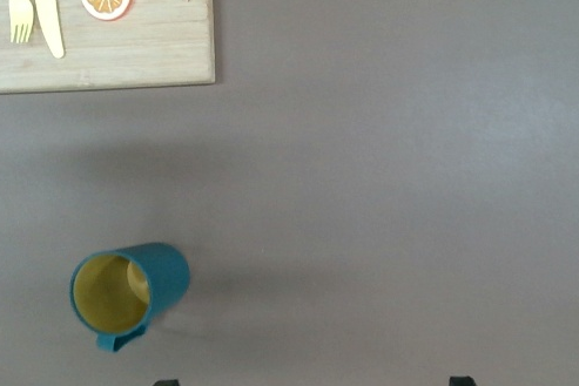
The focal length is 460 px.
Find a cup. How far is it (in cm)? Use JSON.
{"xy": [122, 288], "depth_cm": 50.0}
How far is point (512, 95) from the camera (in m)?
0.478
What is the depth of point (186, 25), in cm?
47.7
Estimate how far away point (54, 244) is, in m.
0.520
